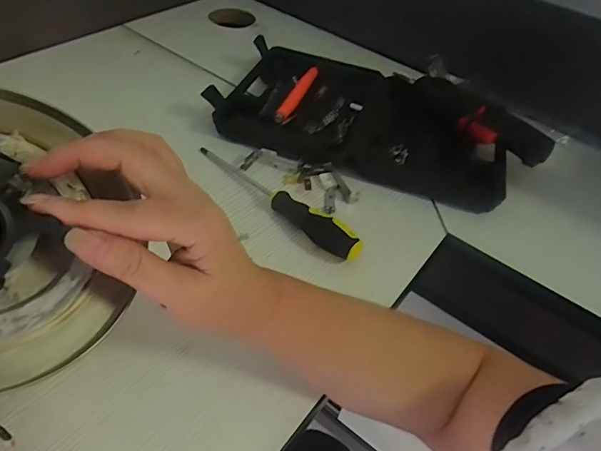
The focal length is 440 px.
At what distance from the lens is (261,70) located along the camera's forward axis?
0.633 metres

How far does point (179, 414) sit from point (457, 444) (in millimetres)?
198

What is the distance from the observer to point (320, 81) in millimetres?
616

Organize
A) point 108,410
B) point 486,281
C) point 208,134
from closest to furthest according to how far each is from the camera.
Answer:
point 108,410, point 486,281, point 208,134

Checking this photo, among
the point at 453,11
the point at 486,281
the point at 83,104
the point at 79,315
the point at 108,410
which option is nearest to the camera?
the point at 79,315

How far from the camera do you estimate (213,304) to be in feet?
0.754

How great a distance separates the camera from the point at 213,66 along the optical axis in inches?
25.93

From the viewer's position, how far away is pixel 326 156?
50.5cm

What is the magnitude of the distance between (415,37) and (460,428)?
2.451 ft

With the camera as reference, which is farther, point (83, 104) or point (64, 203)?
point (83, 104)

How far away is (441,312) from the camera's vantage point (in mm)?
580

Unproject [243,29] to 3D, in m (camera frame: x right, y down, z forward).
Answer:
(-0.096, -0.333, 0.757)

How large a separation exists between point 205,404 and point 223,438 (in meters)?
0.026

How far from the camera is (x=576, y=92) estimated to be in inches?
27.23

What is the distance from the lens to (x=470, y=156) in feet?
1.698

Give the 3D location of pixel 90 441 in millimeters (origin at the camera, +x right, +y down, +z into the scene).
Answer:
(-141, 145, 298)

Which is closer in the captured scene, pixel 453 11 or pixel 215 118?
pixel 215 118

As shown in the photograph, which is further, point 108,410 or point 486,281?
point 486,281

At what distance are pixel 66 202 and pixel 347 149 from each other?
34.6 cm

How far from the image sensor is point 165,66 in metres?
0.632

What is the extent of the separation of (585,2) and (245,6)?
529 millimetres

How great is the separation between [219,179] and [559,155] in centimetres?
43.8

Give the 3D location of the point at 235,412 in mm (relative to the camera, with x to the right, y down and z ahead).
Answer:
(-47, 135, 321)
